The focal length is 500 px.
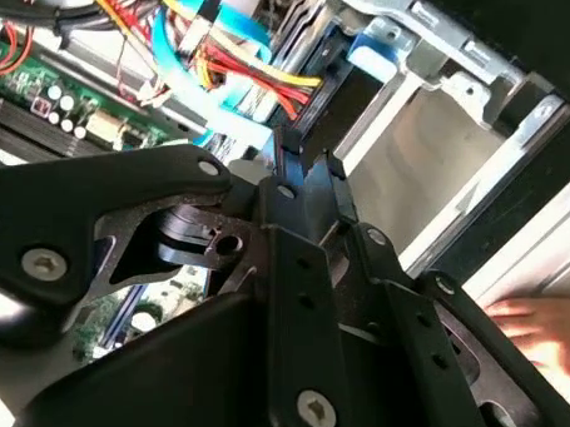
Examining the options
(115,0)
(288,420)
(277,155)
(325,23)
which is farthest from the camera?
(115,0)

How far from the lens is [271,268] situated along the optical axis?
0.088 metres

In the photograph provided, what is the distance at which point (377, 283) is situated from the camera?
10.8 centimetres

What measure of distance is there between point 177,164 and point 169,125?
24.3 centimetres

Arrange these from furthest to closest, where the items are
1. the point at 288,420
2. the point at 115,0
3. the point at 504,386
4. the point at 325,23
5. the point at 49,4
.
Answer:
the point at 49,4 → the point at 115,0 → the point at 325,23 → the point at 504,386 → the point at 288,420

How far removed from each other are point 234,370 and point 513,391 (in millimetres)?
60

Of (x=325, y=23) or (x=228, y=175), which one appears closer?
(x=228, y=175)

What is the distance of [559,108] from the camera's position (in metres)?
0.170

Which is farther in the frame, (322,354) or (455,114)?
(455,114)

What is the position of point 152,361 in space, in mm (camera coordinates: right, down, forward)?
(-19, 21, 69)

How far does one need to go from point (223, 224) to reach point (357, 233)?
37 mm

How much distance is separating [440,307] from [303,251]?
0.042 metres

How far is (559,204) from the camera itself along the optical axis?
391 mm

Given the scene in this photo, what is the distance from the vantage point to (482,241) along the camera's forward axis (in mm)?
191

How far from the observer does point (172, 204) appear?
100 mm

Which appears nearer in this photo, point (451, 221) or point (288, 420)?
point (288, 420)

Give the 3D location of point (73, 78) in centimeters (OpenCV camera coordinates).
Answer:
(-13.8, -8.8, 31.6)

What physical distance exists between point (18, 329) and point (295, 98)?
5.28 inches

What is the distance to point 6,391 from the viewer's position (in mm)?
63

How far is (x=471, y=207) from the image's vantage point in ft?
0.618

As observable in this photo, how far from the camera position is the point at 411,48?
168 mm

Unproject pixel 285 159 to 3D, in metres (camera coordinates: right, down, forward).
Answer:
(0.000, -0.015, 0.140)

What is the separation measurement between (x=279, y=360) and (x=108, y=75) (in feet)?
0.976
